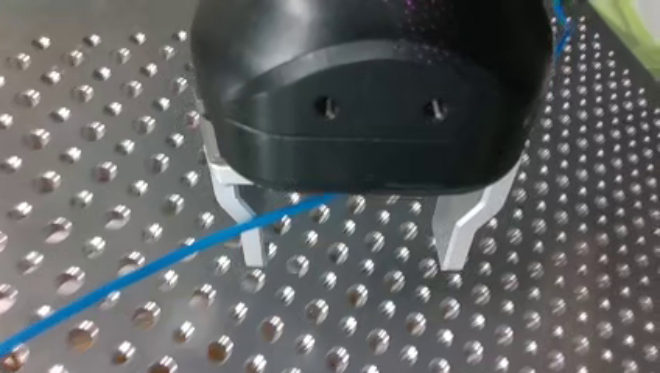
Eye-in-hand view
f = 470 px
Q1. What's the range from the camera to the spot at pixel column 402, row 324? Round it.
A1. Approx. 20 cm.

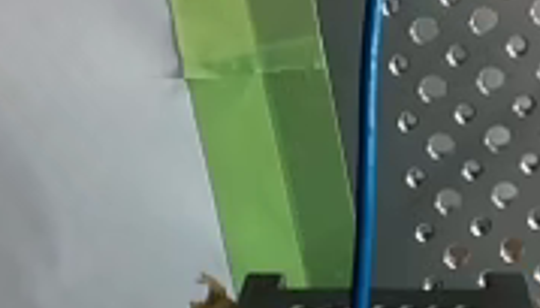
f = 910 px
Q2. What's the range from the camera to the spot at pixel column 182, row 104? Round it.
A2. Approx. 33 cm.

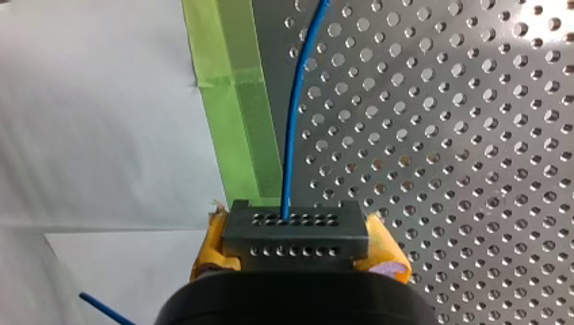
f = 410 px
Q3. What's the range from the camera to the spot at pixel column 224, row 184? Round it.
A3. Approx. 33 cm.

